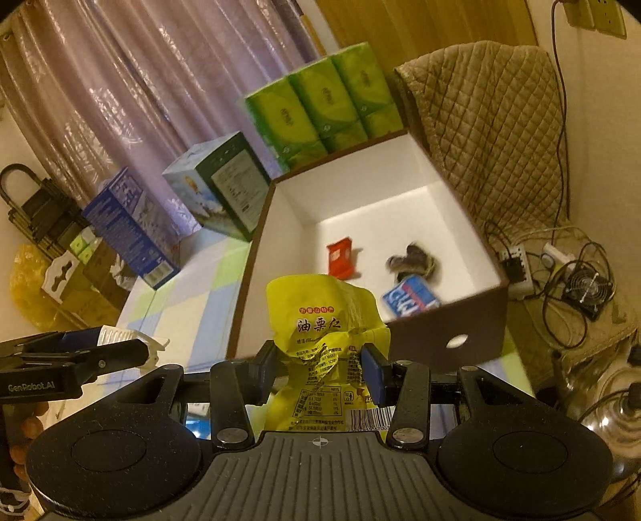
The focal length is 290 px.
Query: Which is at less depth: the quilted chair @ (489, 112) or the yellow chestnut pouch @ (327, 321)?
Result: Should be the yellow chestnut pouch.
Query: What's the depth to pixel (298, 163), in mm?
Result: It's about 506 millimetres away.
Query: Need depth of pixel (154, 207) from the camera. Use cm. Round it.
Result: The depth is 74 centimetres.
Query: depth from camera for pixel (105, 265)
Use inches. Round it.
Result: The depth is 46 inches.
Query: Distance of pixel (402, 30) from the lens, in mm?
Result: Roughly 452 millimetres.
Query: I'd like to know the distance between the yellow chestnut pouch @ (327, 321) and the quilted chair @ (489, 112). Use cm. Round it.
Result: The distance is about 65 centimetres.
